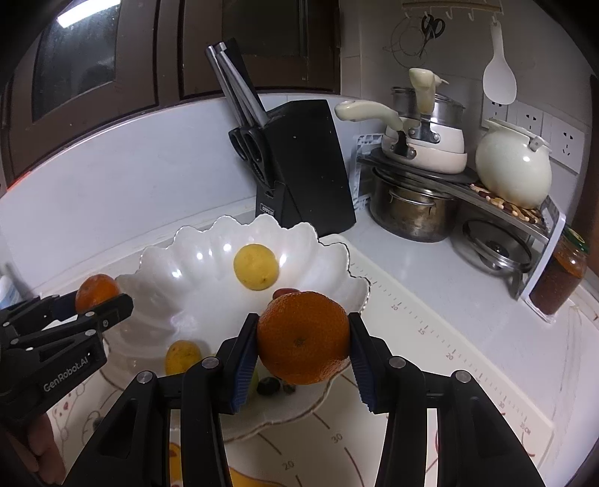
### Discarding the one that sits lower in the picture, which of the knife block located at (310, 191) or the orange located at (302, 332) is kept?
the knife block

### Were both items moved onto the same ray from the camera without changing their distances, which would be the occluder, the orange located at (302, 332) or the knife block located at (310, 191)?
the orange

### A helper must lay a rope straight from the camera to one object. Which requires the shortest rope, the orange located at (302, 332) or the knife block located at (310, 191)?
the orange

